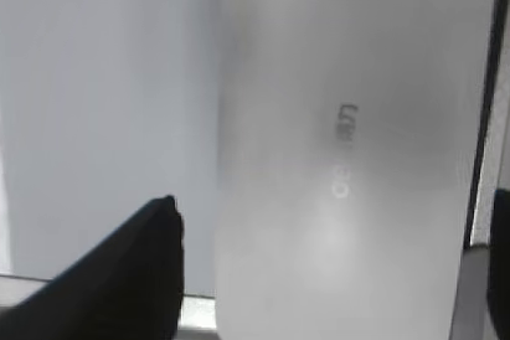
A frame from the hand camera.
(1) Using the camera on the wrist, should the hand be nudged up or down to point right at the eraser seen at (355,107)?
Solution: Up, as the camera sees it.
(2) Tell me the sideways offset of the eraser seen at (355,107) relative to the end effector.
Solution: Best guess: 0.006 metres to the right.
(3) What is the projected distance from the fingertips to the eraser seen at (355,107) along the approach direction?
Solution: 0.035 metres forward.
